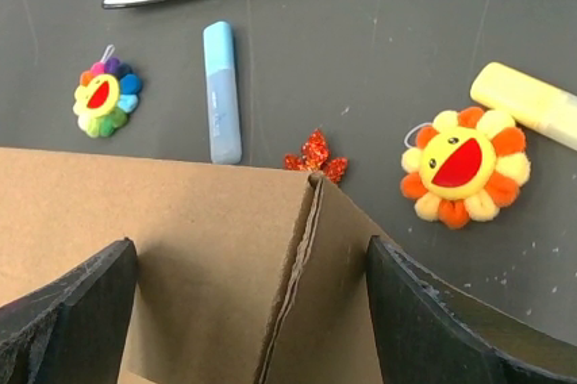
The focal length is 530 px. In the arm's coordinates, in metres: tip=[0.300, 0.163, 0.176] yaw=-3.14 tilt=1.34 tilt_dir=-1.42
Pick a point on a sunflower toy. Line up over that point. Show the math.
Sunflower toy: at (469, 165)
Spot straight below the gripper: (252, 252)
Offset right in the image ≈ 0.039 m
Offset up in the image ≈ 0.075 m
Image right, in the arm's axes = (cos(yaw), sin(yaw)) = (cos(-3.14), sin(-3.14)) = (-1.000, -0.002)
Image up, in the arm's axes = (-sin(yaw), cos(yaw)) = (0.002, -1.000)
Move = offset right × image right + offset up × image up = 0.039 × (-1.000, -0.002) + 0.075 × (0.002, -1.000) = (-0.039, -0.075) m
Goal = tip + move = (0.300, 0.163) + (-0.039, -0.075) = (0.261, 0.088) m
Length of the move = √((-0.039)² + (-0.075)²) = 0.085 m
Already lined up (within 0.02 m)? 0.085 ≥ 0.02, so no
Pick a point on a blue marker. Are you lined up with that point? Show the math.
Blue marker: at (226, 138)
Spot straight below the gripper: (252, 252)
Offset right in the image ≈ -0.118 m
Offset up in the image ≈ 0.138 m
Image right, in the arm's axes = (cos(yaw), sin(yaw)) = (cos(-3.14), sin(-3.14)) = (-1.000, -0.002)
Image up, in the arm's axes = (-sin(yaw), cos(yaw)) = (0.002, -1.000)
Move = offset right × image right + offset up × image up = -0.118 × (-1.000, -0.002) + 0.138 × (0.002, -1.000) = (0.118, -0.138) m
Goal = tip + move = (0.300, 0.163) + (0.118, -0.138) = (0.418, 0.025) m
Length of the move = √(0.118² + (-0.138)²) = 0.182 m
Lined up (within 0.02 m)? 0.182 ≥ 0.02, so no
